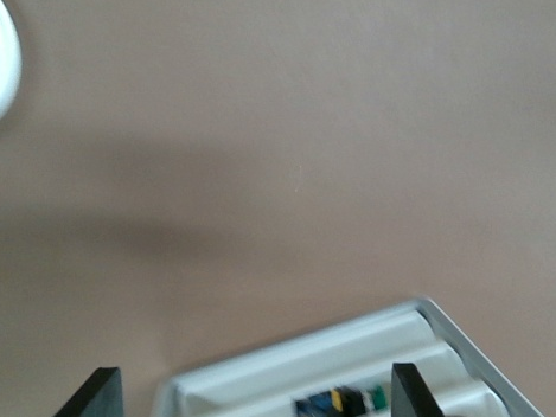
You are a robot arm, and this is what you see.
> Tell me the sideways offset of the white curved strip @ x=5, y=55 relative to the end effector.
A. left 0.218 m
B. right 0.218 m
A. left 0.218 m
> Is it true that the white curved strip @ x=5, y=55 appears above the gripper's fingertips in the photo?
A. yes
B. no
A. yes
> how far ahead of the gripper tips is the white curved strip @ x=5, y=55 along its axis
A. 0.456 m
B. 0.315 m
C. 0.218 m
C. 0.218 m
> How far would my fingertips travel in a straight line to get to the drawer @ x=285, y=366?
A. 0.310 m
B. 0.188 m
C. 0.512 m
A. 0.310 m
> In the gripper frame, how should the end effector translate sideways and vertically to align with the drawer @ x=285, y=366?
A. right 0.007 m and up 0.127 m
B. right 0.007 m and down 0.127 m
B. right 0.007 m and down 0.127 m
